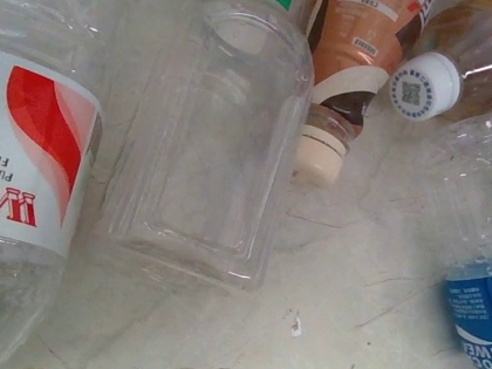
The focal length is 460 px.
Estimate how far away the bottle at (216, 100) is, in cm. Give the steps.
Real size ≈ 5.3 cm
Endpoints: (150, 82), (301, 124)
Size in the image = √((301 − 150)² + (124 − 82)²) = 157 px
Distance = focal length × real size / size in the image = 460 × 5.3 / 157 = 15.5 cm
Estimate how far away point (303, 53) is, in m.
0.168
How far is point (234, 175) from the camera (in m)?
0.154
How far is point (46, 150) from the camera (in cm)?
12.4
